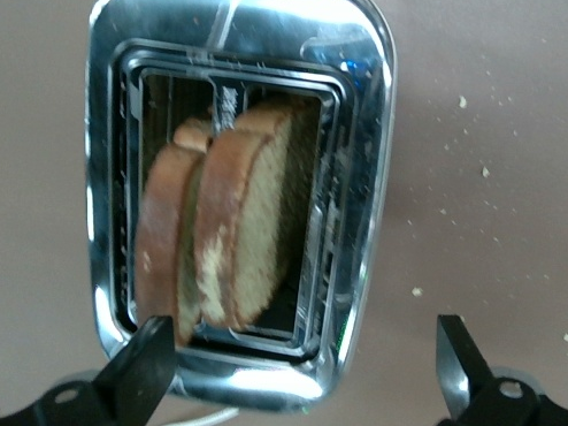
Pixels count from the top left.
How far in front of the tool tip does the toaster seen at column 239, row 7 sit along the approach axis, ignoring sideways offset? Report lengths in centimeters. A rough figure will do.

Looks like 4 centimeters.

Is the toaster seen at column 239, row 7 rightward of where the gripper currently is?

no

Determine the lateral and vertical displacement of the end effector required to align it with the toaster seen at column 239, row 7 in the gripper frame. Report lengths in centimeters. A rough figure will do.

Move 3 centimeters left and 12 centimeters up.

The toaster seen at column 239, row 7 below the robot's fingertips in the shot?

No.

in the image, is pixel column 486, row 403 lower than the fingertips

Yes.

